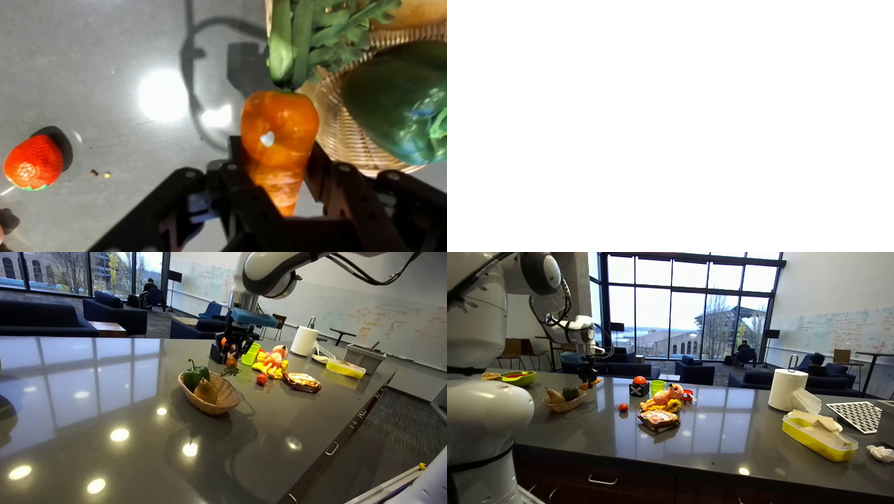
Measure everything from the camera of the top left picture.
Tell me the distance between the camera and the carrot located at (279, 135). Use a full sentence. The carrot located at (279, 135) has a depth from the camera of 13.3 centimeters.
Tell me the distance between the camera and point (419, 217). Use a full sentence. Point (419, 217) has a depth from the camera of 10.9 centimeters.
Tell me the distance between the camera and the wicker basket located at (350, 141). Use a full sentence. The wicker basket located at (350, 141) has a depth from the camera of 23.9 centimeters.
